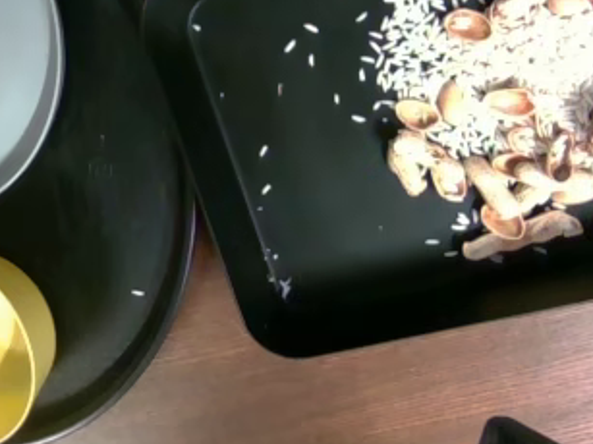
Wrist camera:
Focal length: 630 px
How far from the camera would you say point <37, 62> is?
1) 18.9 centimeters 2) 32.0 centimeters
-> 2
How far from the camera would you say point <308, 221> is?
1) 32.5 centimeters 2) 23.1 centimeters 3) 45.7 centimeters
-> 1
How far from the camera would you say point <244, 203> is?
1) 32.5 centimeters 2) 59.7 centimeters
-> 1
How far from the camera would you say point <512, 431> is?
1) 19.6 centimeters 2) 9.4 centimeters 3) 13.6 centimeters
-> 2
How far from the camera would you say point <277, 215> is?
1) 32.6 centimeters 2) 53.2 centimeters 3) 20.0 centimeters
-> 1
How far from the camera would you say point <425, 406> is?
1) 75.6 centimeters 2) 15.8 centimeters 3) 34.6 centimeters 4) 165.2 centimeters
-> 3
